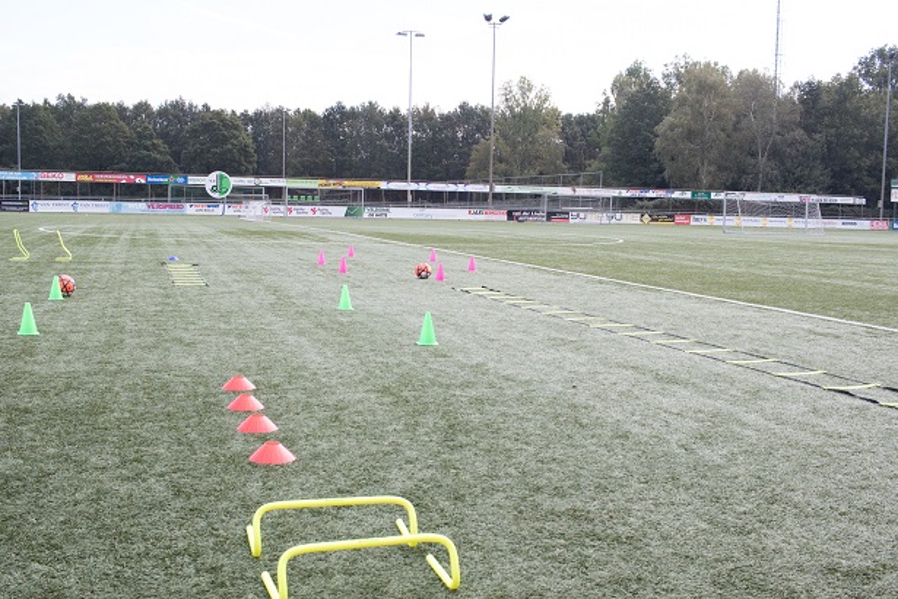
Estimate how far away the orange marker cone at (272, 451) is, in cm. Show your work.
Edge pixels: (249, 457), (296, 457)
Real span ≈ 26.4 cm
Span in the image = 296 - 249 = 47 px
Focal length ≈ 840 px
Distance = focal length · real span / span in the image = 840 · 26.4 / 47 = 471.8 cm
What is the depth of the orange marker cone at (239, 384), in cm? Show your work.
Edge pixels: (222, 387), (255, 387)
Real span ≈ 25.5 cm
Span in the image = 255 - 222 = 33 px
Distance = focal length · real span / span in the image = 840 · 25.5 / 33 = 649.1 cm
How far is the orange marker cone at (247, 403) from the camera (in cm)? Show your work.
Edge pixels: (227, 406), (263, 406)
Real span ≈ 25.7 cm
Span in the image = 263 - 227 = 36 px
Distance = focal length · real span / span in the image = 840 · 25.7 / 36 = 599.7 cm
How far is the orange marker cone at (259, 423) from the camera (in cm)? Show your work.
Edge pixels: (237, 427), (277, 427)
Real span ≈ 25.4 cm
Span in the image = 277 - 237 = 40 px
Distance = focal length · real span / span in the image = 840 · 25.4 / 40 = 533.4 cm
